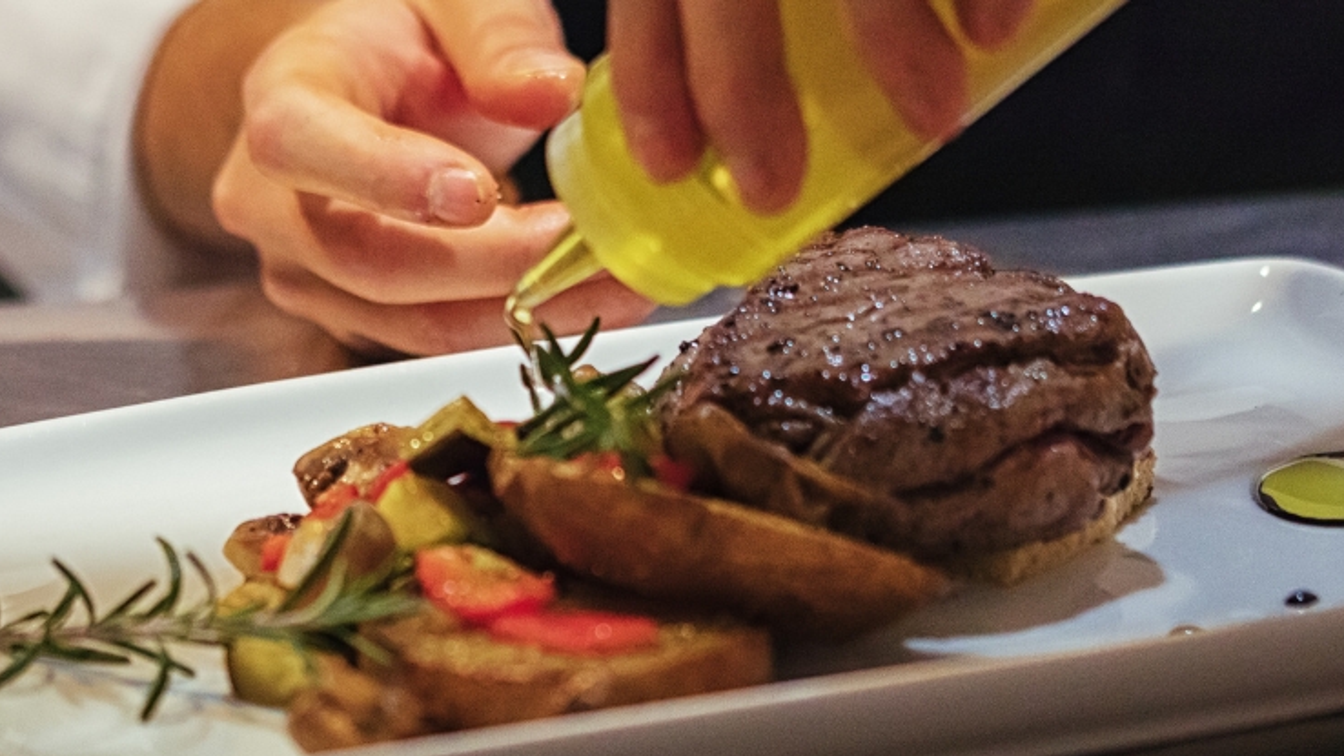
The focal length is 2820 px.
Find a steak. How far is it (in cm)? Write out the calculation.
Pixel: (933, 388)
Edge pixels: (703, 334), (1146, 443)
Apparent span = sqrt((1146 - 703)^2 + (443 - 334)^2) = 456 px
Actual span ≈ 8.5 cm
Distance from the camera = focal length * actual span / apparent span = 2820 * 8.5 / 456 = 52.6 cm
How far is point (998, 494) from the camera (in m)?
0.517
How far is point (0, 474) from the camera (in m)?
0.593
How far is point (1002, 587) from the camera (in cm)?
52.8
